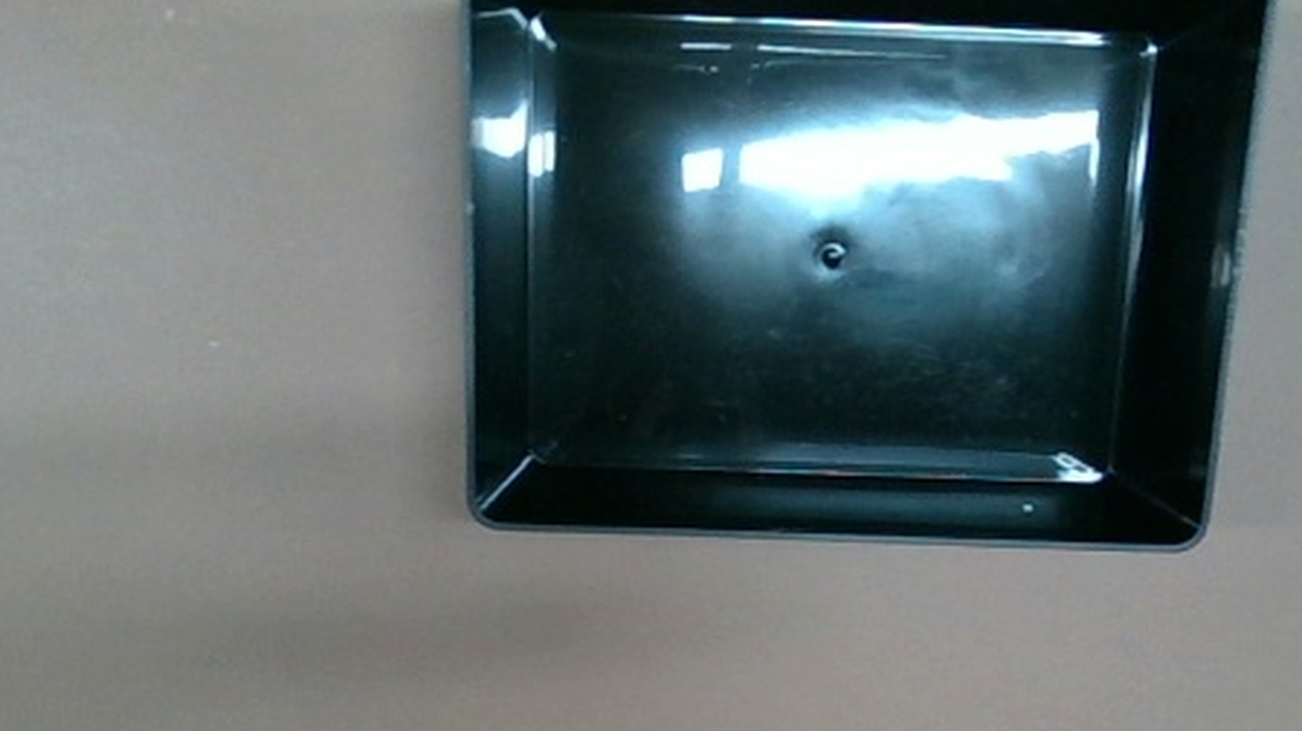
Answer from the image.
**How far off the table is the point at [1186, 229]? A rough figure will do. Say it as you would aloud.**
forty-three millimetres

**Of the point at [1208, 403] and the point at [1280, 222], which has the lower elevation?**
the point at [1280, 222]

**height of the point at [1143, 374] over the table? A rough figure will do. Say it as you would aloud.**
twenty millimetres

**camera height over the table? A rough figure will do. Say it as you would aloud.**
five hundred seventy-four millimetres

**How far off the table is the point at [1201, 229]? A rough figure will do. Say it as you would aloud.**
fifty-six millimetres

